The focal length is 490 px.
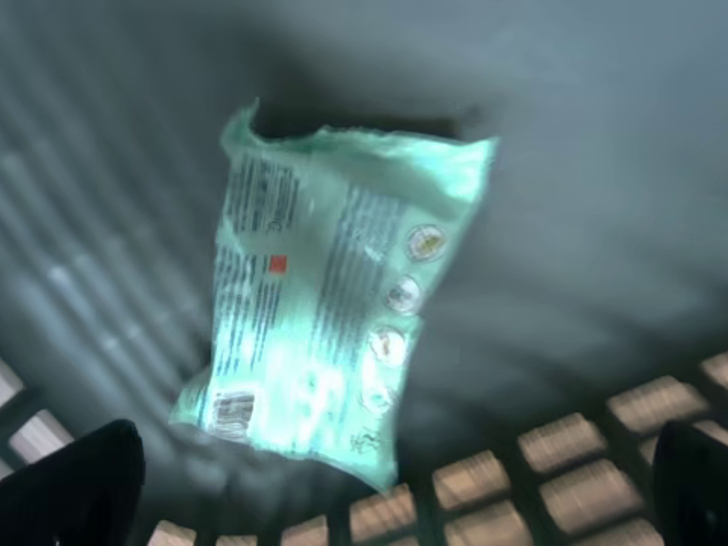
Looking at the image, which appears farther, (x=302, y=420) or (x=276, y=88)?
(x=302, y=420)

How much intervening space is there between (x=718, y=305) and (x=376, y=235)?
0.437 ft

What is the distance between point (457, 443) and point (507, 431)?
0.80 inches

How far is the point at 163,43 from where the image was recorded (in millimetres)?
149

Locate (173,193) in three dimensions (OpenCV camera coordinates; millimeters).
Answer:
(-62, -26, 165)

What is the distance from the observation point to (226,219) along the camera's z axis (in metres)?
0.160

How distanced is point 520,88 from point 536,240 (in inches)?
2.03

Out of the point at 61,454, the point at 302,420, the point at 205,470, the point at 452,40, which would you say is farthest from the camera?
the point at 205,470

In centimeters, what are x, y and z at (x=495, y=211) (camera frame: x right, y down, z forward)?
(4.5, -2.1, 16.8)

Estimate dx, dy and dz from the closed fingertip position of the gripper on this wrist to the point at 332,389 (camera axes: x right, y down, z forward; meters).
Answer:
(-0.014, 0.006, 0.075)

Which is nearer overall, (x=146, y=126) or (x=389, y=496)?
(x=146, y=126)

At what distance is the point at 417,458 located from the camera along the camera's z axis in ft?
0.644

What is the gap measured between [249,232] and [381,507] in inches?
4.51

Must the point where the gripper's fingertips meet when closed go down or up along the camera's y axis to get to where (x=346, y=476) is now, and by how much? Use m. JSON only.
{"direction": "down", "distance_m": 0.049}

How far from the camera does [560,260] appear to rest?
0.174 meters

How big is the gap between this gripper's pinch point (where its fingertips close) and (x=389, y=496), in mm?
108

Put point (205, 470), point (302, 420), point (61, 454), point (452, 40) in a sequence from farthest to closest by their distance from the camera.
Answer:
point (205, 470)
point (302, 420)
point (452, 40)
point (61, 454)

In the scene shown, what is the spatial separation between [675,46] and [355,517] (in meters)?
0.198

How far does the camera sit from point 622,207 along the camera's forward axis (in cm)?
16.7

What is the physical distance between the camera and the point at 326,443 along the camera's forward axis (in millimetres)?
178

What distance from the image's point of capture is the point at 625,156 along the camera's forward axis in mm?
161

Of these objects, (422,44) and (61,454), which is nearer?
(61,454)

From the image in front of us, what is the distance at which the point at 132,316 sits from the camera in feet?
0.595

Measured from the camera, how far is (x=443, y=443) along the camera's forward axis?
0.640 ft

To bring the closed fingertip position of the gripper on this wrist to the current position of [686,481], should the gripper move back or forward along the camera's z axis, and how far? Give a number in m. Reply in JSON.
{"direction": "back", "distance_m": 0.021}

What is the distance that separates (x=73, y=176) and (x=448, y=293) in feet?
0.431

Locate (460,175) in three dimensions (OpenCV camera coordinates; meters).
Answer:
(0.030, -0.030, 0.151)
